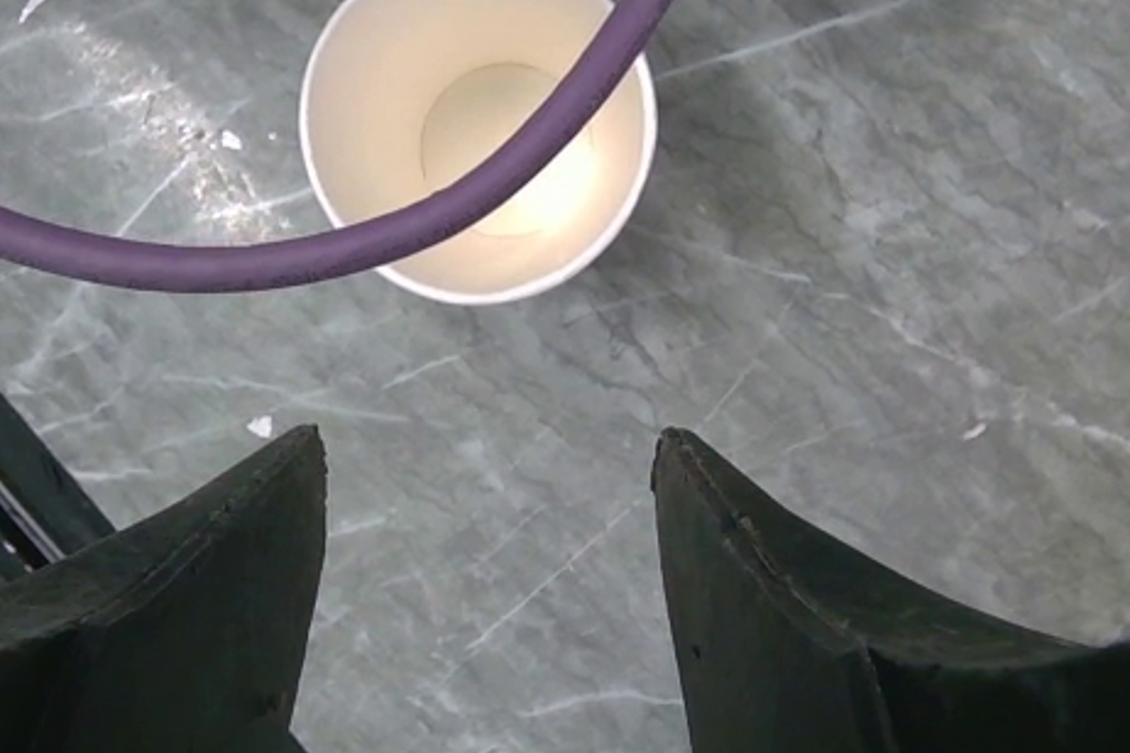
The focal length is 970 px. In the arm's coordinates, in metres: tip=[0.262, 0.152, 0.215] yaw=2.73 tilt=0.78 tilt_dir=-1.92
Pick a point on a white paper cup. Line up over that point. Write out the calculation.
White paper cup: at (451, 42)
Spot straight below the gripper: (547, 323)
Gap right in the picture ≈ -0.028 m
Gap up in the picture ≈ 0.092 m
Picture right, in the arm's axes = (cos(yaw), sin(yaw)) = (cos(2.73), sin(2.73)) = (-0.916, 0.400)
Picture up, in the arm's axes = (-sin(yaw), cos(yaw)) = (-0.400, -0.916)
Move = gap right × picture right + gap up × picture up = -0.028 × (-0.916, 0.400) + 0.092 × (-0.400, -0.916) = (-0.011, -0.095) m
Goal = tip + move = (0.262, 0.152) + (-0.011, -0.095) = (0.251, 0.057) m
Distance to move = √((-0.011)² + (-0.095)²) = 0.096 m
Lined up already (within 0.02 m)? 0.096 ≥ 0.02, so no
